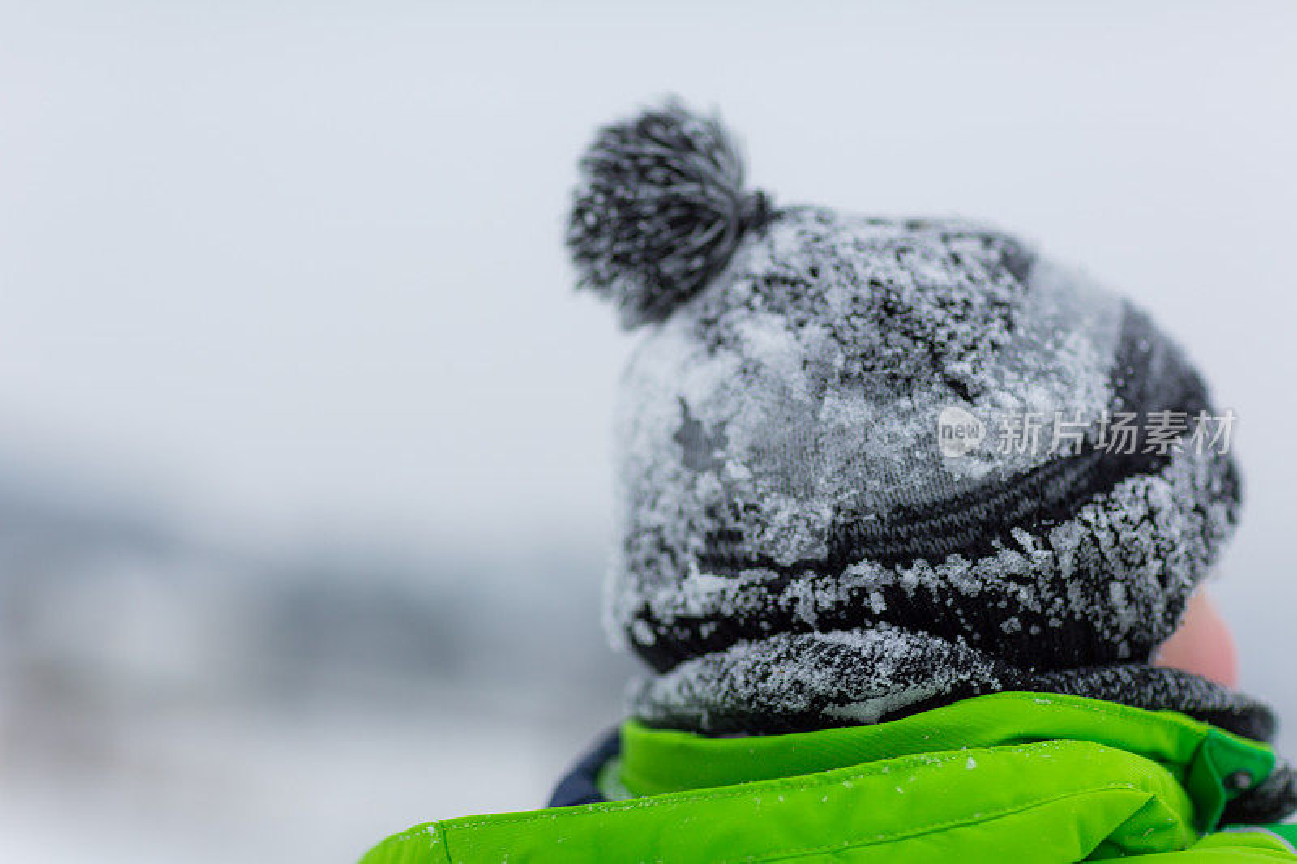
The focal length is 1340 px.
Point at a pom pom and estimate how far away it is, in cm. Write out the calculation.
Pixel: (659, 211)
Opposite edges: (623, 325), (699, 117)
Size in pixels = √((699 − 623)² + (325 − 117)²) = 221 px
True size ≈ 7.9 cm
Distance = focal length × true size ÷ size in pixels = 1340 × 7.9 ÷ 221 = 47.9 cm
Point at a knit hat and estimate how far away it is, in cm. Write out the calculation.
Pixel: (884, 457)
Opposite edges: (568, 243), (1268, 715)
Size in pixels = √((1268 − 568)² + (715 − 243)²) = 844 px
True size ≈ 26.2 cm
Distance = focal length × true size ÷ size in pixels = 1340 × 26.2 ÷ 844 = 41.6 cm
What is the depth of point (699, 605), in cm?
42.1
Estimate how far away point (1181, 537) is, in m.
0.416
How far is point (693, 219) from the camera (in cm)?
47.4
